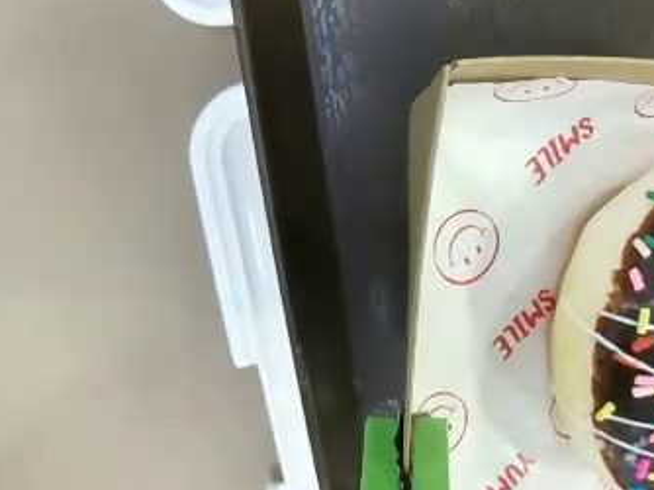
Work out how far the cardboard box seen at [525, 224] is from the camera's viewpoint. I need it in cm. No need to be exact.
16
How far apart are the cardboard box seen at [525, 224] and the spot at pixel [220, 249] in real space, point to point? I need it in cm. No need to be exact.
30
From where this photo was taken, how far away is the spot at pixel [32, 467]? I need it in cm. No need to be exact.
52
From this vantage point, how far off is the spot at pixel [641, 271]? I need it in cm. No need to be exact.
14
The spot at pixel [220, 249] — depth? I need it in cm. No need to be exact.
44
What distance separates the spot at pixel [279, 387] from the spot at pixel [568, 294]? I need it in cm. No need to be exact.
35
